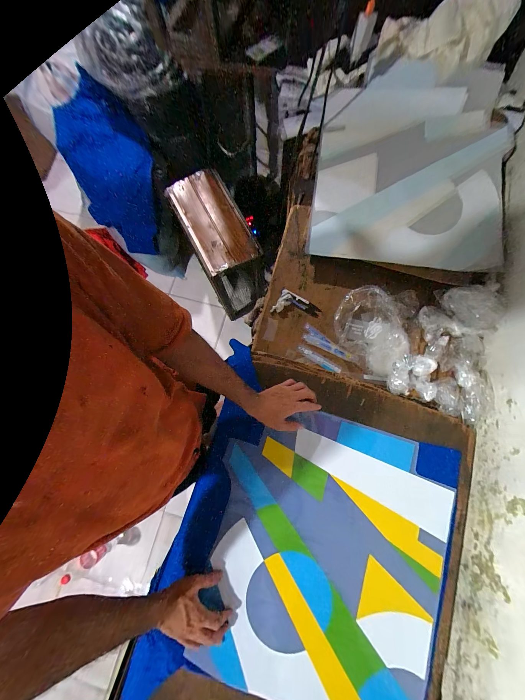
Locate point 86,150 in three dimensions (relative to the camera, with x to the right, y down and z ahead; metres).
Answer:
(-0.817, -0.923, 1.078)

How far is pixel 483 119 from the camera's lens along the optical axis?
2.249ft

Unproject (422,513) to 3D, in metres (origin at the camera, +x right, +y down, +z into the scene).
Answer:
(0.369, 0.377, 0.535)

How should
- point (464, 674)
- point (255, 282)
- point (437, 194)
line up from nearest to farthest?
point (464, 674) < point (437, 194) < point (255, 282)

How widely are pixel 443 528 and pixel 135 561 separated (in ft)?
4.587

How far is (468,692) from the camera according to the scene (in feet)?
1.506

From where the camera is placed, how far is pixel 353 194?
0.741m

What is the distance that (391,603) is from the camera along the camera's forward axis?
0.506 meters

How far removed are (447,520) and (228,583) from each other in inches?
20.12

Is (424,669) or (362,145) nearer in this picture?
(424,669)

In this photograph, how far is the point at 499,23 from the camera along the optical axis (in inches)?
26.71

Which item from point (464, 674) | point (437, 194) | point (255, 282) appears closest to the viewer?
point (464, 674)

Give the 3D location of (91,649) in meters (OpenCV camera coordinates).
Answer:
(-0.240, 0.420, 0.325)

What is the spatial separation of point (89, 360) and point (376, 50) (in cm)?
108.1

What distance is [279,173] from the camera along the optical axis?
1.603 m

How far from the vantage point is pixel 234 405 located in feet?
1.846

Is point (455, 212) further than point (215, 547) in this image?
Yes

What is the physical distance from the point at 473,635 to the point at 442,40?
1484 mm

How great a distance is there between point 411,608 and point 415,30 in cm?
144.4

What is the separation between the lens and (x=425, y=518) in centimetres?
53.4

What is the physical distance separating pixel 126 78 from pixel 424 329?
1.414m

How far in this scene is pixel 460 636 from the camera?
0.497 meters

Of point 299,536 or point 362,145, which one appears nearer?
point 299,536
